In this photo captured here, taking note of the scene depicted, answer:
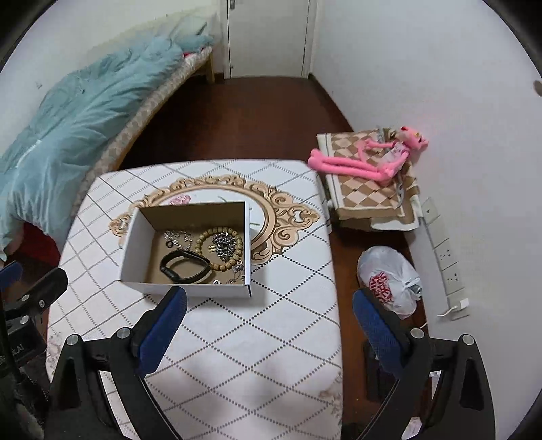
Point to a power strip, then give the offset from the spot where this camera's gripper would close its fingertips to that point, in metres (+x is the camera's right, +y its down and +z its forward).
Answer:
[447,257], offset (0.605, 0.057, 0.385)

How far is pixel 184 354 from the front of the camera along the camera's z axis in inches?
9.51

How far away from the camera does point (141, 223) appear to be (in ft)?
0.956

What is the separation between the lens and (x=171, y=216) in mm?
305

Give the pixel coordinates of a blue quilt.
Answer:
[75, 112]

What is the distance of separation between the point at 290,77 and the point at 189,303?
2.498 metres

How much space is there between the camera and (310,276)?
311mm

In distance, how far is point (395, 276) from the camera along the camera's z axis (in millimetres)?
598

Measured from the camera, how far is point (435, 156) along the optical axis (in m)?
0.535

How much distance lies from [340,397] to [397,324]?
246 millimetres

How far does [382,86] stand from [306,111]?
0.780 metres

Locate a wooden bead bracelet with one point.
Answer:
[220, 245]

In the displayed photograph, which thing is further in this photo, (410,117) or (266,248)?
(410,117)

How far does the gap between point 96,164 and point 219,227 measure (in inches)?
19.39

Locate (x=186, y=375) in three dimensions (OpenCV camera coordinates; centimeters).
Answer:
(-11.7, 20.5, 22.6)

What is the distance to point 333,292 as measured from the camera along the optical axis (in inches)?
11.77

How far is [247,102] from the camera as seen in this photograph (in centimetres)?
149.6

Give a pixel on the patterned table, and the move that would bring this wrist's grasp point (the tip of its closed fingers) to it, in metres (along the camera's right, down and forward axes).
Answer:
(254,338), offset (-0.022, 0.114, 0.132)

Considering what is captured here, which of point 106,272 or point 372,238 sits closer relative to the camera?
point 106,272

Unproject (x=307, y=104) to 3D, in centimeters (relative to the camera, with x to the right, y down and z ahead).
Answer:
(32.3, -106.5, 151.7)

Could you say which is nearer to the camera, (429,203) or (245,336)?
(245,336)

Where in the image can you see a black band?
[185, 266]

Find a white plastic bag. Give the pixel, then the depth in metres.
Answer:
(390, 281), 0.578 metres
